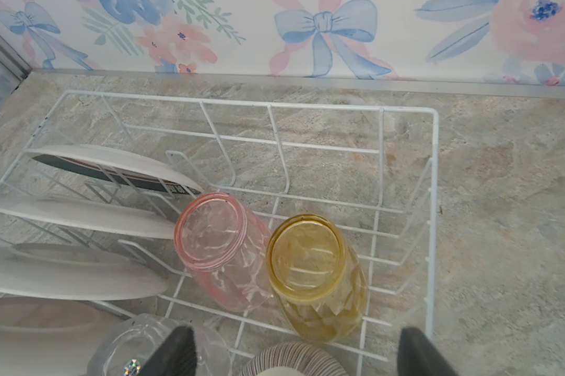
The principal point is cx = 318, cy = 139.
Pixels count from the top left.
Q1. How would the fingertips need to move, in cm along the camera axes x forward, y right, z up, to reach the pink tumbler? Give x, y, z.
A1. (19.3, -5.8, -1.8)

